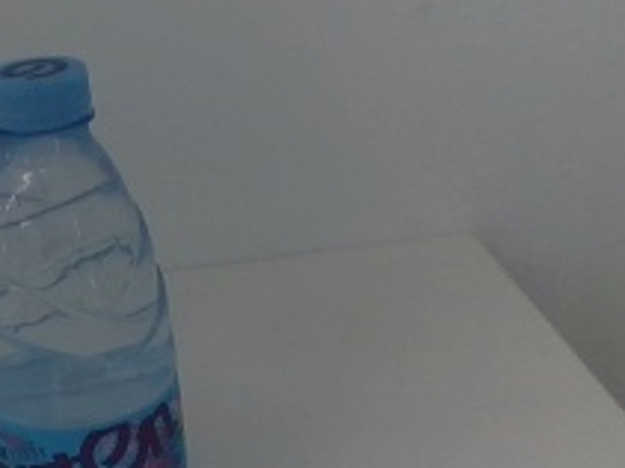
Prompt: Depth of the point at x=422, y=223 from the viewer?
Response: about 67.8 centimeters

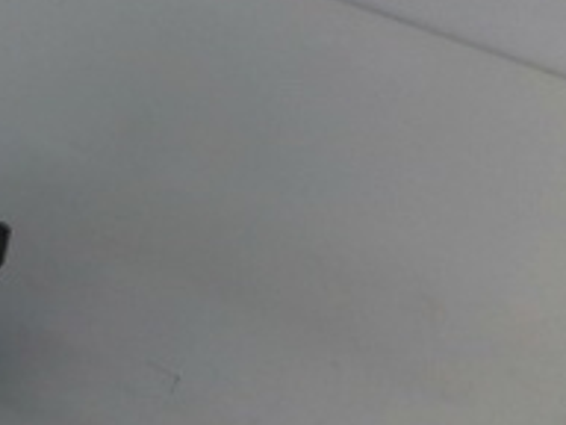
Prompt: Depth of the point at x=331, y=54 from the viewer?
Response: about 61.4 centimeters

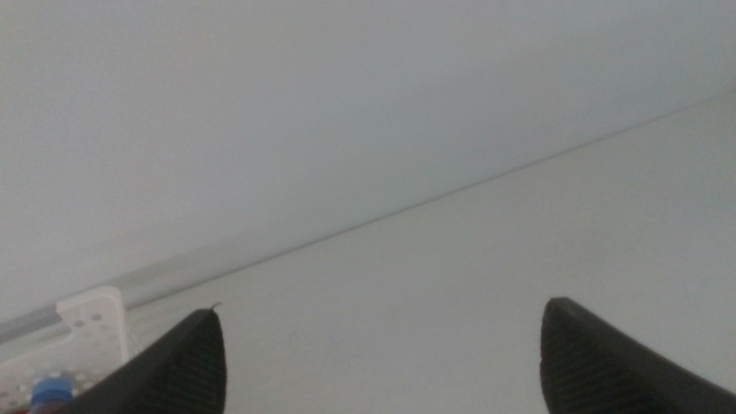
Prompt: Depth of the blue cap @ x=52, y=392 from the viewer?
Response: about 47.3 centimeters

